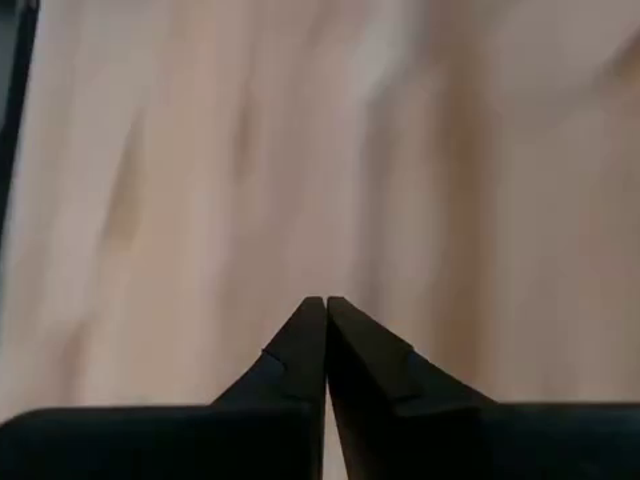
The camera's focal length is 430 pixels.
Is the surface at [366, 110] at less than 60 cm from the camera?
yes
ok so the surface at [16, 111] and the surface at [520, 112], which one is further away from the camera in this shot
the surface at [16, 111]
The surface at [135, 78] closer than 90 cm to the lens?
yes
